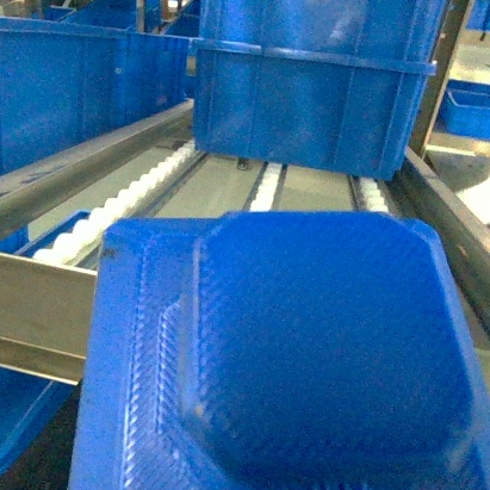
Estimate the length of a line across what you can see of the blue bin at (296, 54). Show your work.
Actual size ≈ 33.3 cm
Opposite edges: (191, 45), (434, 66)
Apparent size = √((434 − 191)² + (66 − 45)²) = 244 px
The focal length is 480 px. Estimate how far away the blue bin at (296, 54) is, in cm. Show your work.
Distance from the camera = focal length × actual size / apparent size = 480 × 33.3 / 244 = 65.5 cm
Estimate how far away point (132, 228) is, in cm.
8.2
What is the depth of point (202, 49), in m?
0.700
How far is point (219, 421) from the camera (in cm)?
6.2
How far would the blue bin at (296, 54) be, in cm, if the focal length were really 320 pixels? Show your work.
Distance from the camera = focal length × actual size / apparent size = 320 × 33.3 / 244 = 43.7 cm
